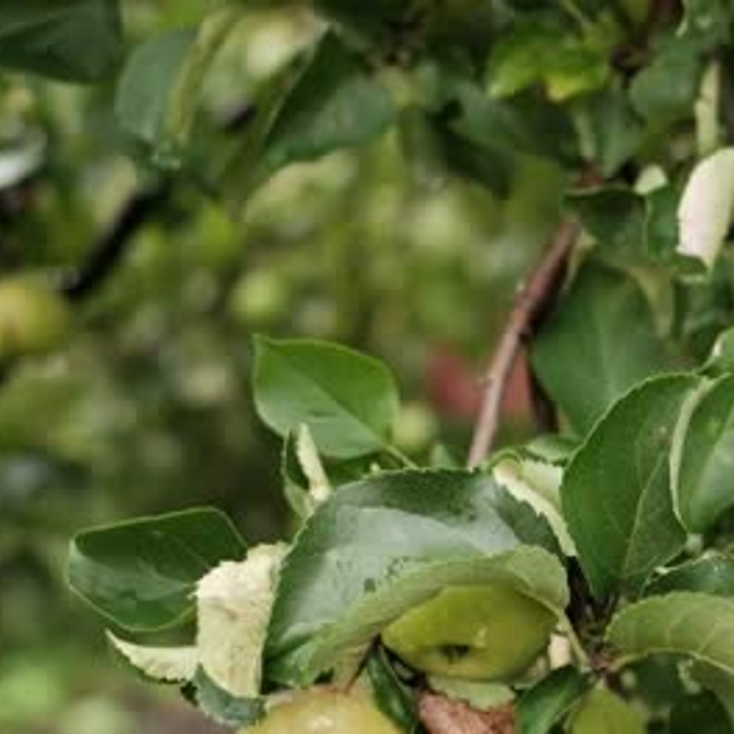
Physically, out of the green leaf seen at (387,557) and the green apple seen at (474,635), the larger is the green leaf.
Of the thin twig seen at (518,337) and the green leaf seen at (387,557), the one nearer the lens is the green leaf.
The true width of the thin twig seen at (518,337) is 1 centimeter.
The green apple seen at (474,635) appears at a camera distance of 101 centimeters.
